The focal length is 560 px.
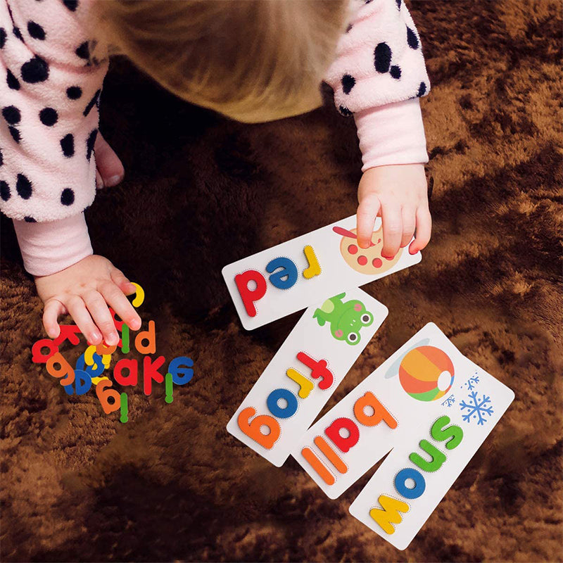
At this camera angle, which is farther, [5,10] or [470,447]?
[470,447]

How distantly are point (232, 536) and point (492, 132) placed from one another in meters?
0.64

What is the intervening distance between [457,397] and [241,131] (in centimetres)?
46

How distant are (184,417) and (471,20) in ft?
2.25

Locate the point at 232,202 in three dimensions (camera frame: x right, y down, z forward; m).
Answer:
(-0.07, -0.11, 0.76)

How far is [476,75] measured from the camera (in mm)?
802

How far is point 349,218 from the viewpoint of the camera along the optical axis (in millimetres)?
766

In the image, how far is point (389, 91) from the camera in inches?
23.3

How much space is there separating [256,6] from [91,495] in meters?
0.58

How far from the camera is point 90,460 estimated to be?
2.27 ft

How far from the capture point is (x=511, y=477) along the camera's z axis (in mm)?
723

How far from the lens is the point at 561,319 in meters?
0.75

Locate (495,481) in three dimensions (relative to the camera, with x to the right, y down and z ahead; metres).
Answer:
(0.27, 0.26, 0.72)

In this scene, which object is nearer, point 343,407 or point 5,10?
point 5,10

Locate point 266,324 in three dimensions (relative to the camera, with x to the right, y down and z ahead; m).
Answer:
(-0.02, 0.06, 0.74)

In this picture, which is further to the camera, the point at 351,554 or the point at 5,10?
the point at 351,554

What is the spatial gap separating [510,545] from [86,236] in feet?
2.15

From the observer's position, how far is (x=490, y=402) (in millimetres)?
736

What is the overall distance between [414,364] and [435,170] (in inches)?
10.5

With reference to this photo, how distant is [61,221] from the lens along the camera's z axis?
64cm

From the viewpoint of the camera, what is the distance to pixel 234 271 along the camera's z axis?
2.45ft
